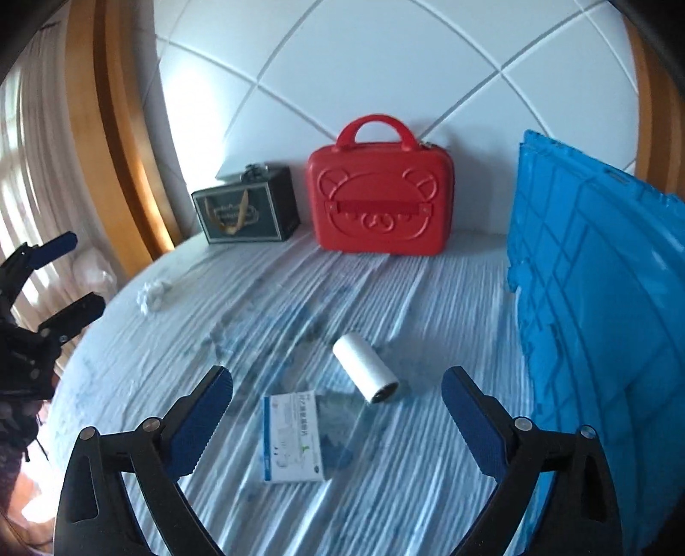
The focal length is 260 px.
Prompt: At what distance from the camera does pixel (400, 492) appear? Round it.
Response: approx. 23 centimeters

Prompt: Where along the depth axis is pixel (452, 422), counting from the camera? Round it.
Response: approx. 28 centimeters

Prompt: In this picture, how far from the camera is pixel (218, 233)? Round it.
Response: approx. 72 centimeters

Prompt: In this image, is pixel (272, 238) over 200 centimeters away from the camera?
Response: no

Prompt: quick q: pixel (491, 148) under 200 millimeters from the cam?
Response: no

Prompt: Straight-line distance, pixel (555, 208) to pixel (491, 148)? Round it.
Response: approx. 42 centimeters

